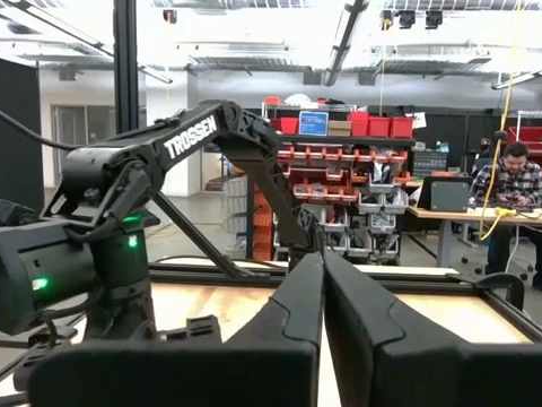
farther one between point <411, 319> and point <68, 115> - point <68, 115>
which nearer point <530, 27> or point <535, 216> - point <535, 216>
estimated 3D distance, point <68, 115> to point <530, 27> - 5.81 metres
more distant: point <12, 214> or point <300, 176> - point <300, 176>
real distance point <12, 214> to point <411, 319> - 0.89 metres
